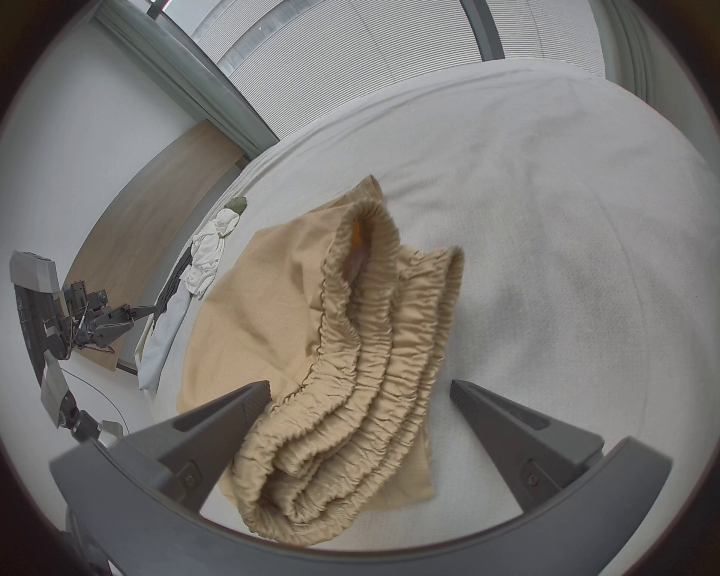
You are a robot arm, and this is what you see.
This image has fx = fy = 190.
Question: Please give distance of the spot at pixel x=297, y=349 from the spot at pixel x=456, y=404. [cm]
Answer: 10 cm

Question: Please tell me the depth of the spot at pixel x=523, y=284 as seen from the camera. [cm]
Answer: 8 cm

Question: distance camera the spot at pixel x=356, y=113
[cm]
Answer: 45 cm

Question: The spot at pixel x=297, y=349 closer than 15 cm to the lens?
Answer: yes

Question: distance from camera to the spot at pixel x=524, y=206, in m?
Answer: 0.10 m

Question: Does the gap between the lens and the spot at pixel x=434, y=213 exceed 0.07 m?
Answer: yes

